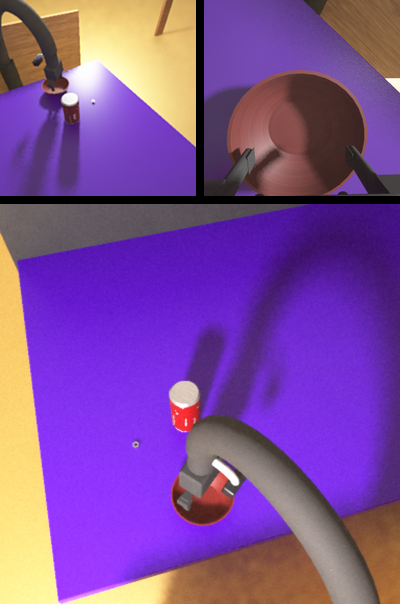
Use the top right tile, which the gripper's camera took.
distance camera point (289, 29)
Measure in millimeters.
about 136 mm
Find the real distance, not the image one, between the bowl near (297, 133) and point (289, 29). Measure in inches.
about 4.7 in
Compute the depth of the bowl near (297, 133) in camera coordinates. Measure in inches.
about 5.9 in
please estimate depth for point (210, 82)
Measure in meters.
about 0.135 m
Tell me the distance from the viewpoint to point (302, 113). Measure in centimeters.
about 14.7 cm
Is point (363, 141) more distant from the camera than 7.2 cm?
yes
